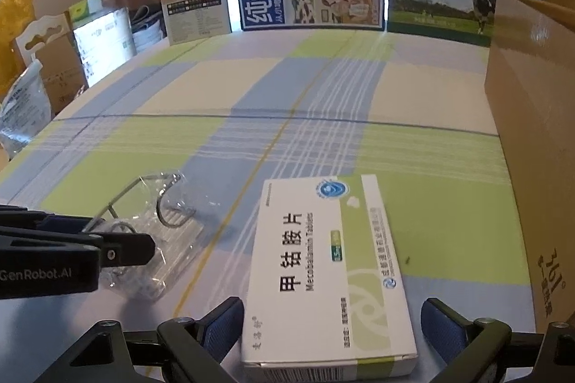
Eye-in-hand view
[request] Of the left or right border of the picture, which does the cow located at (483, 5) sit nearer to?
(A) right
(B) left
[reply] (A)
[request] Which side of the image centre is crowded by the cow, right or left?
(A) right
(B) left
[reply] (A)
